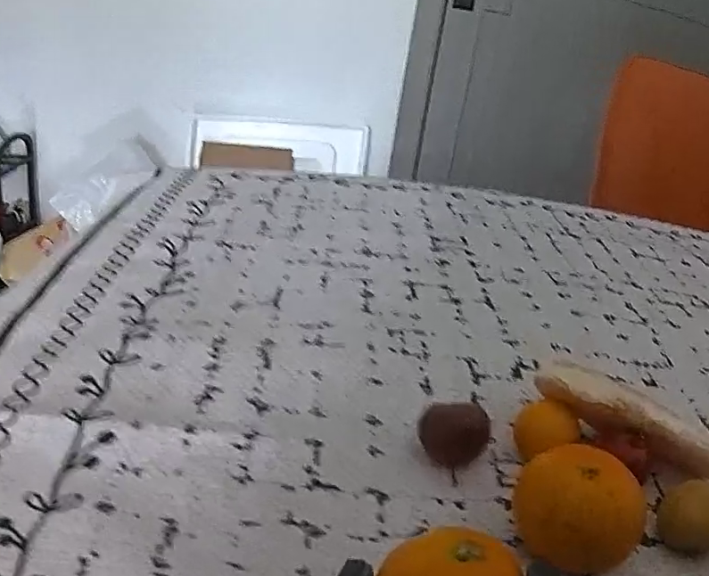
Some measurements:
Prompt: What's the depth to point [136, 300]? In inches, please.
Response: 12.6 inches

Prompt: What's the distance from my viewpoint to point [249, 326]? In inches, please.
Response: 11.8 inches

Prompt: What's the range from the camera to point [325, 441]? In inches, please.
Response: 9.2 inches

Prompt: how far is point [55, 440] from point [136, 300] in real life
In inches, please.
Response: 4.4 inches

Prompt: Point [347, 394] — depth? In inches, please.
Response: 10.2 inches

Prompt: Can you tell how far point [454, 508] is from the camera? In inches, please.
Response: 8.2 inches

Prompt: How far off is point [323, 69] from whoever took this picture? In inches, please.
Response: 65.5 inches

